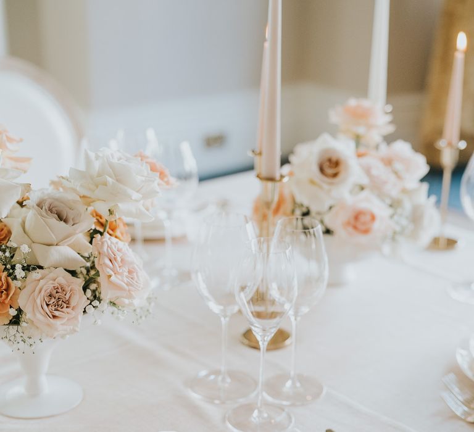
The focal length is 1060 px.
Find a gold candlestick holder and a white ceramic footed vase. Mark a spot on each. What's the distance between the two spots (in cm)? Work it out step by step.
Gold candlestick holder: pixel (268, 231), depth ~ 147.3 cm
White ceramic footed vase: pixel (342, 260), depth ~ 160.2 cm
Gap in the image plane ~ 12.5 cm
Depth gap = 160.2 - 147.3 = 12.9 cm
Distance = sqrt(gap in the image plane**2 + depth gap**2) = sqrt(12.5**2 + 12.9**2) = 18.0 cm
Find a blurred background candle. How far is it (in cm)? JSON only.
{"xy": [261, 100], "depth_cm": 144.8}
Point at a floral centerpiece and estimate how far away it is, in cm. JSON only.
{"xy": [361, 185], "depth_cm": 161.8}
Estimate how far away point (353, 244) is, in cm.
157.9
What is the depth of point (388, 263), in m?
1.729
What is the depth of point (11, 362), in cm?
138.5
